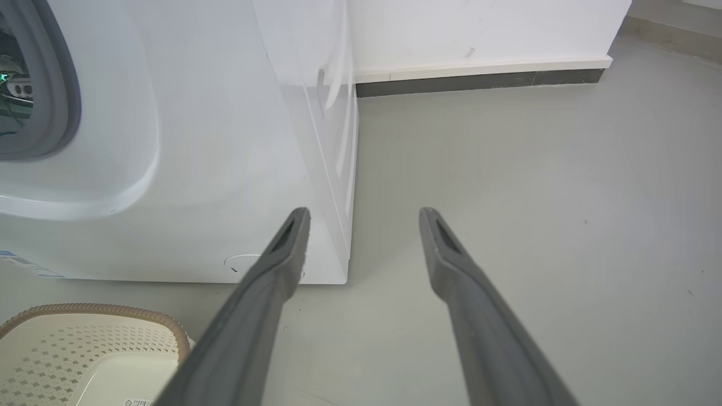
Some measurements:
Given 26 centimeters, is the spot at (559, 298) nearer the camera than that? No.
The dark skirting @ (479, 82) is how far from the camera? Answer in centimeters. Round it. The dark skirting @ (479, 82) sits about 77 centimeters away.
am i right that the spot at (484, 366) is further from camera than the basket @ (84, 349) No.
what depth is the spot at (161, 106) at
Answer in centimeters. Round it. Roughly 19 centimeters from the viewpoint.
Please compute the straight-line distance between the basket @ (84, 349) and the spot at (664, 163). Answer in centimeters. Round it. Somewhere around 112 centimeters.
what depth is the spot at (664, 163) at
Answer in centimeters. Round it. Approximately 56 centimeters.
